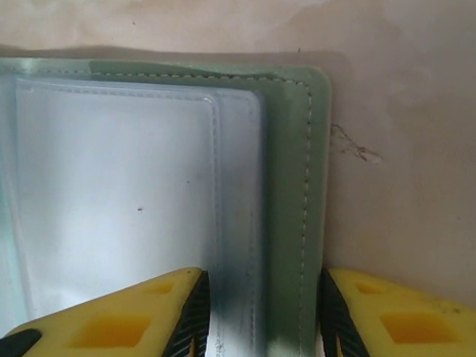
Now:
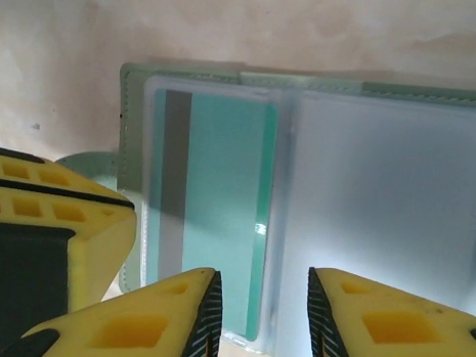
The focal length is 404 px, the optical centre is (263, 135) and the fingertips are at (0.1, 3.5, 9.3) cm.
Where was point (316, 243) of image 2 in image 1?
[63, 245]
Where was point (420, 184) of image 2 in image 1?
[149, 180]
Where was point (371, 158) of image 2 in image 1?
[94, 152]
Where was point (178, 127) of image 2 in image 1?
out of view
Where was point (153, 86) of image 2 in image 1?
out of view
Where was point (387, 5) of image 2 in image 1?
out of view
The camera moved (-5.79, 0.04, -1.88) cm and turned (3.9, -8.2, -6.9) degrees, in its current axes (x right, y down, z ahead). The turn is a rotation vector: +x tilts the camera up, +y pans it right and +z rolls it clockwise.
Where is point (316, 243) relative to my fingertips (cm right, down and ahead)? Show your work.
In image 1: (63, 245)
Lens distortion: small
Corrected for the turn = (63, 245) rotated by (-3.9, 8.2, 6.9) degrees = (115, 247)
Parallax in x = 115 - 316 = -201 px
Pixels from centre = 115 - 263 = -148 px
Depth = (focal length * move right - pixels from centre * move ahead) / parallax = (404 * (-5.79) - (-148) * (-1.88)) / (-201) = (-2339.16 - 278.24) / (-201) = -2617.4 / (-201) = 13.0 cm
Right of the camera = (x - centre x) * depth / focal length = (316 - 263) * 13.0 / 404 = 1.7 cm
Down from the camera = (y - centre y) * depth / focal length = (243 - 135) * 13.0 / 404 = 3.5 cm
From the fingertips = (right, down, depth) - fingertips = (1.7, 3.5, 13.0) - (0.1, 3.5, 9.3) = (1.6, 0.0, 3.7) cm
Would closing now pinch that exact spot? no
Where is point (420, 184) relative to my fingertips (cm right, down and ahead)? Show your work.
In image 1: (149, 180)
Lens distortion: small
Corrected for the turn = (149, 180) rotated by (-3.9, 8.2, 6.9) degrees = (203, 196)
Parallax in x = 203 - 420 = -217 px
Pixels from centre = 203 - 263 = -60 px
Depth = (focal length * move right - pixels from centre * move ahead) / parallax = (404 * (-5.79) - (-60) * (-1.88)) / (-217) = (-2339.16 - 112.8) / (-217) = -2451.96 / (-217) = 11.3 cm
Right of the camera = (x - centre x) * depth / focal length = (420 - 263) * 11.3 / 404 = 4.4 cm
Down from the camera = (y - centre y) * depth / focal length = (184 - 135) * 11.3 / 404 = 1.4 cm
From the fingertips = (right, down, depth) - fingertips = (4.4, 1.4, 11.3) - (0.1, 3.5, 9.3) = (4.3, -2.1, 2.0) cm
Would closing now pinch that exact spot? no
